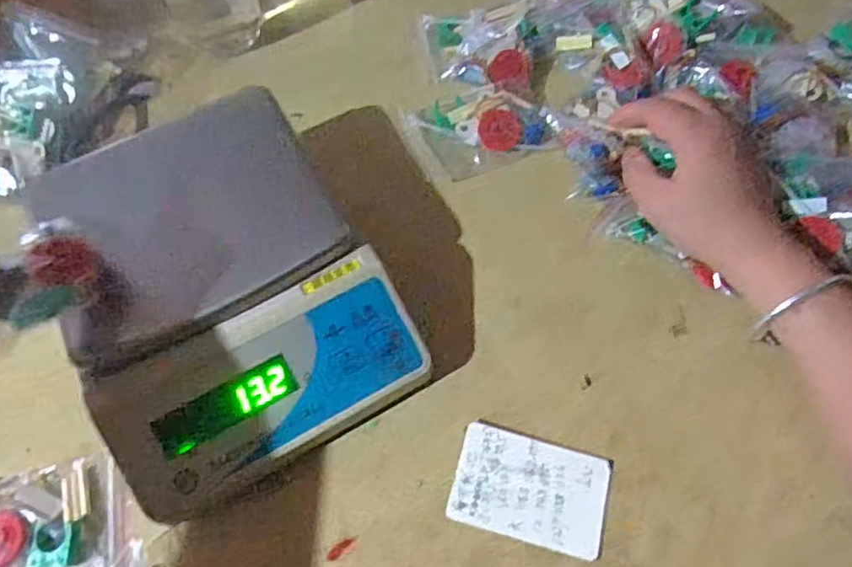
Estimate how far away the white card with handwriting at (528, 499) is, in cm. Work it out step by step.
Opposite edges: (456, 468), (605, 512)
Actual span ≈ 9.4 cm
Apparent span = sqrt((605 - 456)^2 + (512 - 468)^2) = 155 px
Focal length ≈ 620 px
Distance from the camera = focal length * actual span / apparent span = 620 * 9.4 / 155 = 37.6 cm
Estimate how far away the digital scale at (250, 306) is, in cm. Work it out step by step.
Opposite edges: (113, 143), (290, 461)
Actual span ≈ 23.3 cm
Apparent span = sqrt((290 - 113)^2 + (461 - 143)^2) = 364 px
Distance from the camera = focal length * actual span / apparent span = 620 * 23.3 / 364 = 39.7 cm
